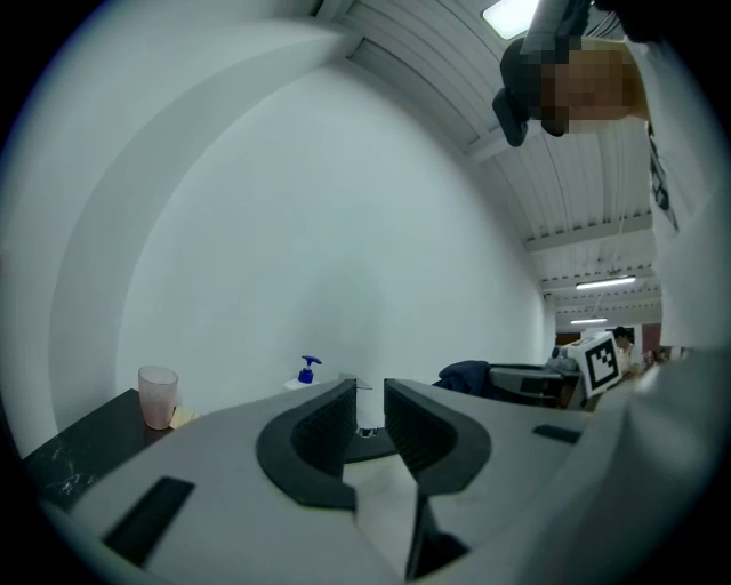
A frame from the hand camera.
**quick q: the spot at pixel (480, 216) under 2 metres from the cam? Answer yes or no.**
Yes.

**I'd like to know which is nearer the camera: the spot at pixel (338, 217) or the spot at pixel (512, 344).**
The spot at pixel (338, 217).

**Give me the depth of the faucet seen at (367, 403).**
0.478 metres.

**Not the pixel distance, the real one: how far is the faucet seen at (367, 403) from the spot at pixel (338, 217)?**
0.575 metres.

